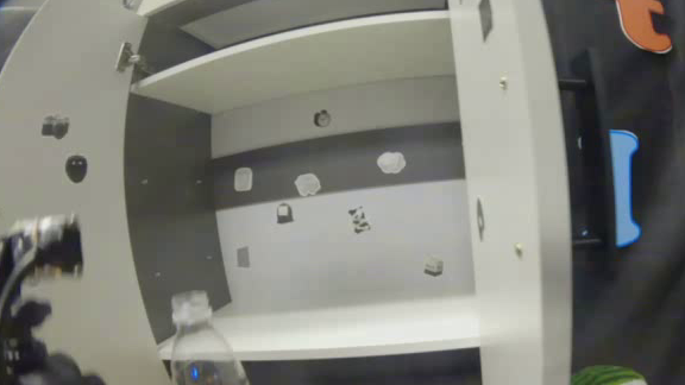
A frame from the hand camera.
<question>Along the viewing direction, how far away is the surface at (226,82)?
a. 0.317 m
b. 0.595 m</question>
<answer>b</answer>
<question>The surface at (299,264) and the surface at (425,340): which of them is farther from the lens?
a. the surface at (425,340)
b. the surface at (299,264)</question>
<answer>b</answer>
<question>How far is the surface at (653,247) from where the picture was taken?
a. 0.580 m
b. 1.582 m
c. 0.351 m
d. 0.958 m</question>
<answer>a</answer>
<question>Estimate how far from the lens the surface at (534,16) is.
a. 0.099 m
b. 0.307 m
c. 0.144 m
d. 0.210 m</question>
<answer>c</answer>
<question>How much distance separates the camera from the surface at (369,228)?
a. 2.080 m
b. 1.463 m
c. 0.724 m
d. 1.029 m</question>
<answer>c</answer>
